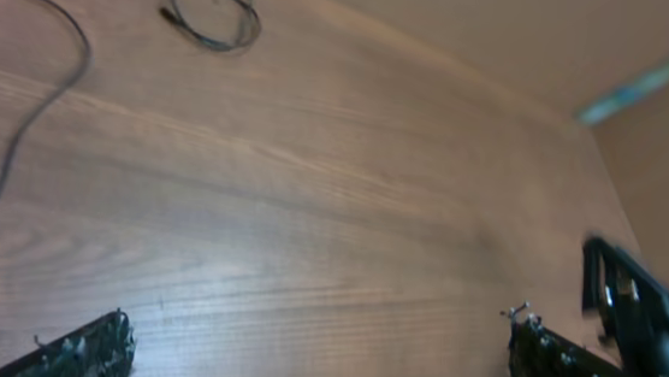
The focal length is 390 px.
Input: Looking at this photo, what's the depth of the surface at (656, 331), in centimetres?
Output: 34.9 cm
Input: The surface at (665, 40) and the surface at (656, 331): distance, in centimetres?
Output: 78.8 cm
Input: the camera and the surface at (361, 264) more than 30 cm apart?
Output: yes
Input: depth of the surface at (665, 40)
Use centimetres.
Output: 84.7 cm
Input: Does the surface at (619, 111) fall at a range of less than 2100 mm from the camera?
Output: yes
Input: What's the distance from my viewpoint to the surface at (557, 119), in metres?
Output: 0.989 m
